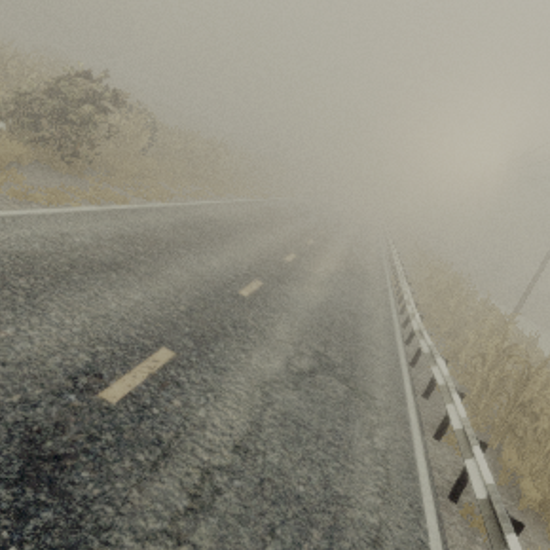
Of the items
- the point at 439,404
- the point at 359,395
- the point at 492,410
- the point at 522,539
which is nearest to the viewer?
the point at 522,539

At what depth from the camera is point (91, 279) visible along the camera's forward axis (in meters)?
9.04

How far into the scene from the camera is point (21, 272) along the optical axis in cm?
825

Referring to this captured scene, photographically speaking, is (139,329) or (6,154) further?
(6,154)

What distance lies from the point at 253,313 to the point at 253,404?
363 cm

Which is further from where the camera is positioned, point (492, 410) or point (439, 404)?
point (492, 410)

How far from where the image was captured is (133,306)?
8.75 metres

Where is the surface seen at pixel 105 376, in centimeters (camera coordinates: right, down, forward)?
(-159, 98, 655)

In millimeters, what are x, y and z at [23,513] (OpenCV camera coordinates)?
(-1531, 1500, 4385)

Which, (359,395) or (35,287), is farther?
(359,395)

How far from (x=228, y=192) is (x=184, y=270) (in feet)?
57.9

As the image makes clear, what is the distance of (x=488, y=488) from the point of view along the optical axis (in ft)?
20.7

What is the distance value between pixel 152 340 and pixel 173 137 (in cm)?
1985

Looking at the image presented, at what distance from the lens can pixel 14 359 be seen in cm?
614

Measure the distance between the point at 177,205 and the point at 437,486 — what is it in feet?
40.0

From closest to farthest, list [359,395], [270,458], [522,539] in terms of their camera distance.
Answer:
[270,458] < [522,539] < [359,395]

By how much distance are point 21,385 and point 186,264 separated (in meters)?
6.45

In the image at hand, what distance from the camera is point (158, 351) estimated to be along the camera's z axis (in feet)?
25.2

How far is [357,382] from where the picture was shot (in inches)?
405

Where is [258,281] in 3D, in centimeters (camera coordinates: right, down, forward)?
(-24, 12, 1349)

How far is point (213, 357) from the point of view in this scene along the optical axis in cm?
828

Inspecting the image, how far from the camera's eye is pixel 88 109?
51.3 feet
